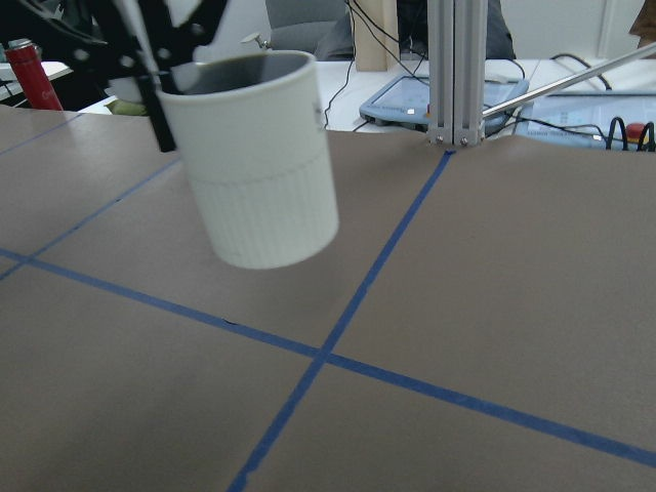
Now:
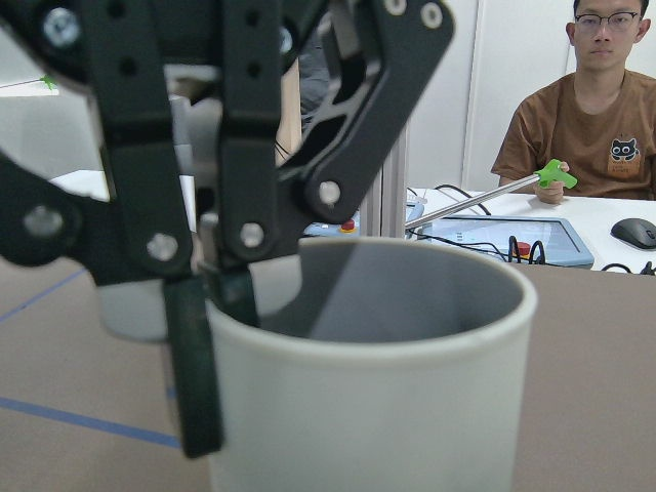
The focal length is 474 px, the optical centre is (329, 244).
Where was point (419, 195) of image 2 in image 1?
[527, 68]
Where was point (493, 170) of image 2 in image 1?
[632, 30]
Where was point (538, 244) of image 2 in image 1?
[649, 125]
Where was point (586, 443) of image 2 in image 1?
[631, 355]
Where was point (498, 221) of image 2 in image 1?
[617, 97]
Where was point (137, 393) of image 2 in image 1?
[198, 277]
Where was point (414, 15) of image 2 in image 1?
out of view
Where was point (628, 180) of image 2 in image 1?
out of view
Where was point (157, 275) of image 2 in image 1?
on the gripper
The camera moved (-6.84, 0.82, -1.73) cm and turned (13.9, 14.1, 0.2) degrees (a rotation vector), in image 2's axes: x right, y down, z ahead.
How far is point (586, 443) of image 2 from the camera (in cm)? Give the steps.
Match in image 1: (631, 355)
Lens distortion: small
With the camera's turn undone = (631, 355) rotated by (-13.9, -14.1, -0.2) degrees = (505, 464)
Shift in x = 505 - 586 = -81 px
Pixels from centre = 505 - 329 = 176 px
Depth = (focal length · move right - pixels from centre · move ahead) / shift = (474 · (-6.84) - 176 · (-1.73)) / (-81) = (-3242.16 - (-304.48)) / (-81) = -2937.68 / (-81) = 36.3 cm
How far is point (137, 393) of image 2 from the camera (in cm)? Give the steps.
Match in image 1: (198, 277)
Lens distortion: small
With the camera's turn undone = (198, 277) rotated by (-13.9, -14.1, -0.2) degrees = (49, 409)
Shift in x = 49 - 137 = -88 px
Pixels from centre = 49 - 329 = -280 px
Depth = (focal length · move right - pixels from centre · move ahead) / shift = (474 · (-6.84) - (-280) · (-1.73)) / (-88) = (-3242.16 - 484.4) / (-88) = -3726.56 / (-88) = 42.3 cm
